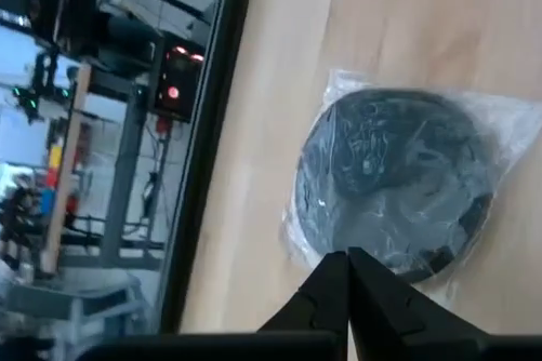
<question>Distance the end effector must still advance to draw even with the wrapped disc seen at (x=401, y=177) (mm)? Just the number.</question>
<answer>10</answer>
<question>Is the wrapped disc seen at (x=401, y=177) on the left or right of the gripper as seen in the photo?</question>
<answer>right</answer>
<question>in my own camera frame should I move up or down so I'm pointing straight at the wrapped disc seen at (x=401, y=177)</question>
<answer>up</answer>
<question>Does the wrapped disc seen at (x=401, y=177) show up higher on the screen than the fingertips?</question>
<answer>yes</answer>
